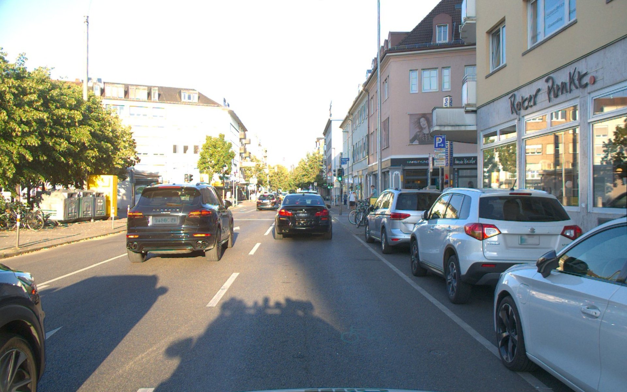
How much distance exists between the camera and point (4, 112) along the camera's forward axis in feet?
68.1

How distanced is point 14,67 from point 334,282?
19642mm

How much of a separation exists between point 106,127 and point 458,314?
28014mm

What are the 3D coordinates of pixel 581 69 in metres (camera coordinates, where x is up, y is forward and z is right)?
(2.77, 12.45, 6.20)

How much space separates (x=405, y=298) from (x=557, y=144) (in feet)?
40.8

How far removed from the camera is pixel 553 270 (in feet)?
13.1

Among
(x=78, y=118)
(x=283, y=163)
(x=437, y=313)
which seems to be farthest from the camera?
(x=283, y=163)

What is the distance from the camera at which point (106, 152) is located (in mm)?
30689

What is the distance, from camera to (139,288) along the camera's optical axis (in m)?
8.36

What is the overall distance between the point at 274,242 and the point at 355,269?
18.7 feet

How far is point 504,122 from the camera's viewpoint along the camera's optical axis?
56.4ft

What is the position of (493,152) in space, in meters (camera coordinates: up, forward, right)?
(1.42, 19.35, 6.42)

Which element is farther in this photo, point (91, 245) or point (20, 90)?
point (20, 90)

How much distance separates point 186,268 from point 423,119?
2970cm

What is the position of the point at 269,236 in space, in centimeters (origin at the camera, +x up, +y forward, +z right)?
(-145, 1832, -169)

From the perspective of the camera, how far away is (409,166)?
37997 mm

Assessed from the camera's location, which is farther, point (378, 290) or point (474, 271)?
point (378, 290)

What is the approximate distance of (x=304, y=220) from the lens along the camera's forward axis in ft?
53.0

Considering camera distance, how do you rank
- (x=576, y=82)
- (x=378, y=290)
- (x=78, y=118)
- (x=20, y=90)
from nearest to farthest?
(x=378, y=290), (x=576, y=82), (x=20, y=90), (x=78, y=118)

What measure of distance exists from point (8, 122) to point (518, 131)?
1945 centimetres

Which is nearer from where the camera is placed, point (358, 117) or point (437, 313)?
point (437, 313)

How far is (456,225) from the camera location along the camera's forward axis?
25.2 ft

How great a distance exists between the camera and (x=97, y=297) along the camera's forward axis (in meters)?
7.64
